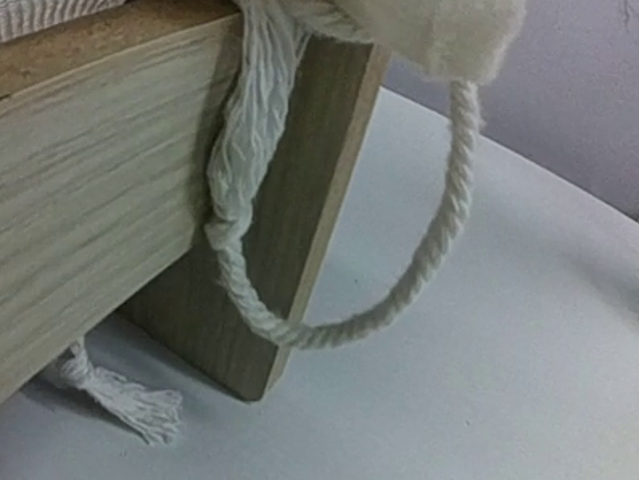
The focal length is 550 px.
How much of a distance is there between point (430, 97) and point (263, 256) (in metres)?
0.380

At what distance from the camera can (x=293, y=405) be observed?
0.173 metres

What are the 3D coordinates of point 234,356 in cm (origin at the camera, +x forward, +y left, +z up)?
(16.3, 2.6, -3.5)

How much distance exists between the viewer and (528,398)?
0.678ft

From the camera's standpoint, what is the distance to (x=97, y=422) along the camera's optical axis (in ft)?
0.477

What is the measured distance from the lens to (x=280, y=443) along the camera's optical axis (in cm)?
16.0

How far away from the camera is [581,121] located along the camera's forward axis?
0.434m

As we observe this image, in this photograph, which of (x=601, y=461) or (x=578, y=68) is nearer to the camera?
(x=601, y=461)

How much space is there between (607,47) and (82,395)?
1.473 feet

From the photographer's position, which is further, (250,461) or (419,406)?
(419,406)

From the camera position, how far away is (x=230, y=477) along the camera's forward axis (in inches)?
5.73

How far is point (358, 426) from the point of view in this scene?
6.85 inches

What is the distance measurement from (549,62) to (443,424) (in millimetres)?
356

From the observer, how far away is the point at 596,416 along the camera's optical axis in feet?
0.683

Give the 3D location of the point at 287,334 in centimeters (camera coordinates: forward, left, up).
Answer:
(11.8, 0.7, -2.0)

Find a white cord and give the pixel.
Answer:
[453,211]

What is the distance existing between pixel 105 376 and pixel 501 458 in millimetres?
137
